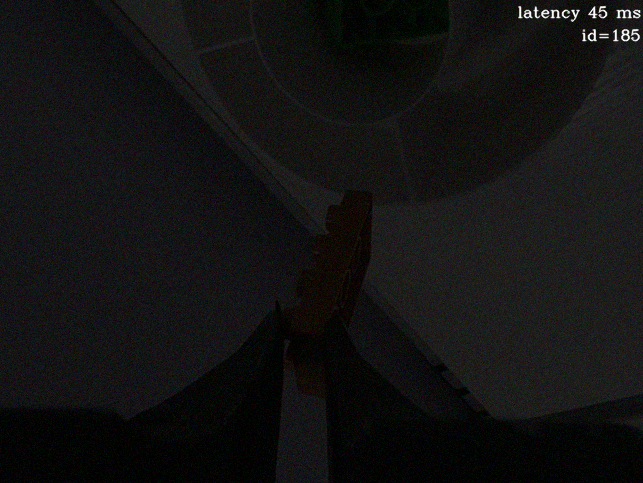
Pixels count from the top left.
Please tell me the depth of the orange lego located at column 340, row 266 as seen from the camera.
15.2 centimeters
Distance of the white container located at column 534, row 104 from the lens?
20.4 centimeters
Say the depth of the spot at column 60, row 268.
27.0 centimeters
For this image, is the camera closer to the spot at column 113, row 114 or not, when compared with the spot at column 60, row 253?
no
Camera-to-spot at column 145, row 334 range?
28.5 centimeters
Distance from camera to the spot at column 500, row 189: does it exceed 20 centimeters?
yes
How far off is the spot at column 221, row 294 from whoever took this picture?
32.9 centimeters
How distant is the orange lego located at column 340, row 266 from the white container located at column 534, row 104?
11.4 centimeters
